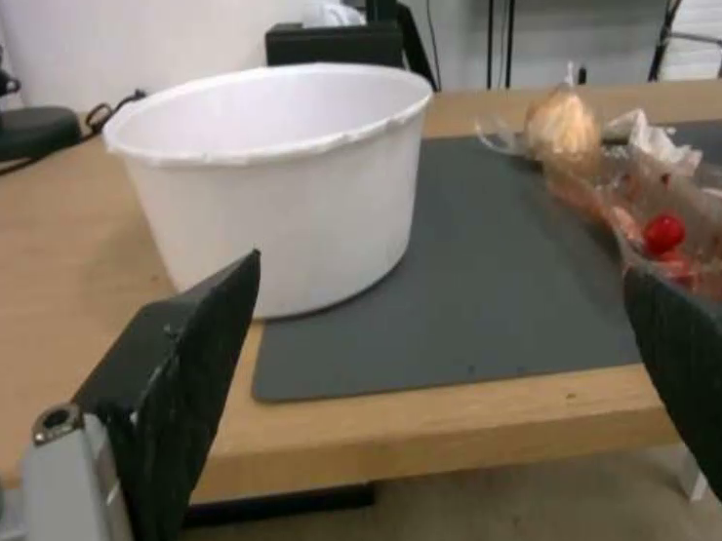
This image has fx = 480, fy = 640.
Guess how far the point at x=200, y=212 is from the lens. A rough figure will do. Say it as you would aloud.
Twenty-nine centimetres.
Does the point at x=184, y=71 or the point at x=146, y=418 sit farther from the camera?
The point at x=184, y=71.
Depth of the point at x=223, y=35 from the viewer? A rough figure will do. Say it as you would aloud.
Eighty-two centimetres.
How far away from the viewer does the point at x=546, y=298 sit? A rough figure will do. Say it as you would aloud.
Thirty-two centimetres.
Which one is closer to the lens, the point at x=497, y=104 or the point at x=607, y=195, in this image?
The point at x=607, y=195.
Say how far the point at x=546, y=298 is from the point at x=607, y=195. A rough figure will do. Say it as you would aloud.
Seventeen centimetres.
